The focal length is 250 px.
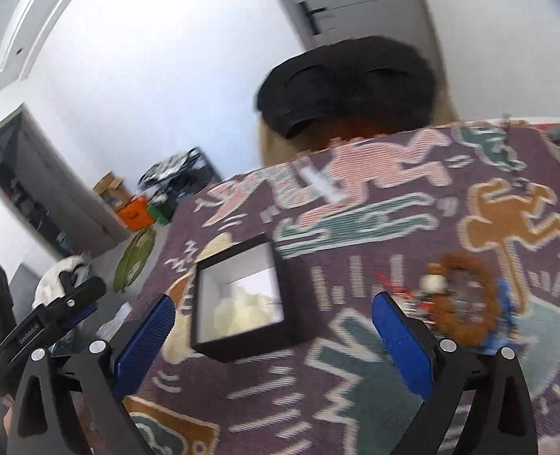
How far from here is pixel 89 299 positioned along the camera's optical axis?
150 mm

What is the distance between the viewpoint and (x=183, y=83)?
56.22 inches

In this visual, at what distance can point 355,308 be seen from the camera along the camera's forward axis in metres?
0.24

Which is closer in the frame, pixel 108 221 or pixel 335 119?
pixel 335 119

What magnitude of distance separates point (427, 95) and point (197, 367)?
67.5cm

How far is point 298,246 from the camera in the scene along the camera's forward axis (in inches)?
12.95

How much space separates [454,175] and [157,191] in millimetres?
2183

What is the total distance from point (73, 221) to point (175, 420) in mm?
3151

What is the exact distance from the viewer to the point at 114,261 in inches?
89.33

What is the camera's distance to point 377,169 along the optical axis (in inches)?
14.34

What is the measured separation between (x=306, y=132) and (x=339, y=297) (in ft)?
1.38

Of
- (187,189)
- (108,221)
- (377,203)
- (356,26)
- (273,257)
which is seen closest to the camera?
(273,257)

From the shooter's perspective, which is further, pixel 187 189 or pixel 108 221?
pixel 108 221

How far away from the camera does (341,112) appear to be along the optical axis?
21.00 inches

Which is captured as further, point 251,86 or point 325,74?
point 251,86

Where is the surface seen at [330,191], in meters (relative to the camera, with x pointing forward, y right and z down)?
(0.364, 0.077, -0.055)

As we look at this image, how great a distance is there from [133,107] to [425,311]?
7.077 ft

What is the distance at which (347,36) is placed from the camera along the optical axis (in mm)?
1119

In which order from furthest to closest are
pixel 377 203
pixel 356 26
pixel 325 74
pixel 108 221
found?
pixel 108 221, pixel 356 26, pixel 325 74, pixel 377 203

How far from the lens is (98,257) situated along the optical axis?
8.600 ft

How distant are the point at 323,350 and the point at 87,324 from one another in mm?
1508

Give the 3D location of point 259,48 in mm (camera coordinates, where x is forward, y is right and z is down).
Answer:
(1245, -118, -1124)

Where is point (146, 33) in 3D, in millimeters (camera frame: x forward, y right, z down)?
(1107, -911, -1349)
